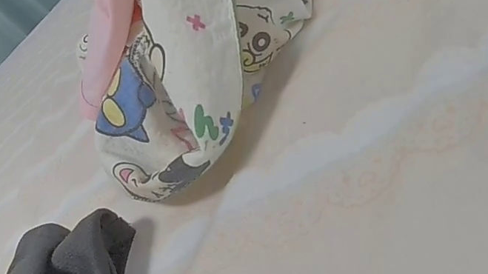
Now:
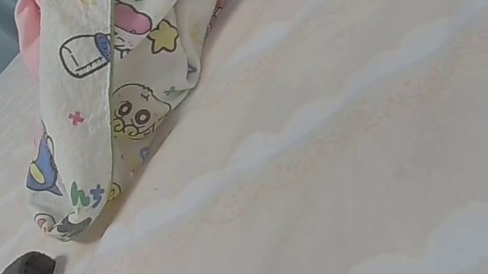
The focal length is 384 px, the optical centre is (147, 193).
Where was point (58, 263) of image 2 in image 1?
[141, 231]
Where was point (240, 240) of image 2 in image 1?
[476, 169]
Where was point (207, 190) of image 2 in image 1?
[392, 117]
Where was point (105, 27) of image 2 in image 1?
out of view
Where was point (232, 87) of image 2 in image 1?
[376, 9]
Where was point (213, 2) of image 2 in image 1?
out of view
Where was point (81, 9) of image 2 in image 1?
out of view
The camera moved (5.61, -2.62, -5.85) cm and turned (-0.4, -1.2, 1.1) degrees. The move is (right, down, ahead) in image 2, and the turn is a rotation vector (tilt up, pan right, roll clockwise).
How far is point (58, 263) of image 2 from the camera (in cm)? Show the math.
Match in image 1: (141, 231)
Lens distortion: small
Corrected for the turn = (141, 231) rotated by (0.4, 1.2, -1.1) degrees = (150, 228)
Shift in x = 150 - 58 = 92 px
Pixels from centre = 150 - 147 = 3 px
Depth = (focal length × move right - pixels from centre × move ahead) / shift = (384 × 5.61 - 3 × (-5.85)) / 92 = (2154.24 - (-17.55)) / 92 = 2171.79 / 92 = 23.6 cm
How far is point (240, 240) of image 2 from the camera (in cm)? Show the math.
Match in image 1: (476, 169)
Lens distortion: too large to triangulate
Depth ≈ 14.1 cm
